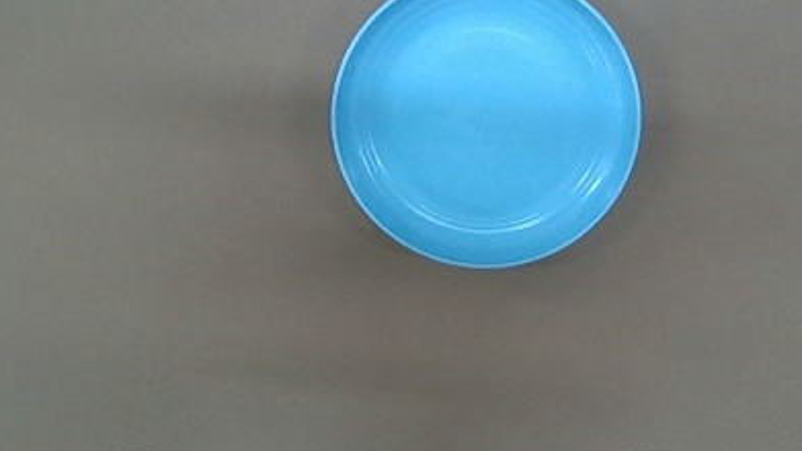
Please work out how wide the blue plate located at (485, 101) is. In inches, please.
7.8 inches
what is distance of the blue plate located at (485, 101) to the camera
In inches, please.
20.6 inches
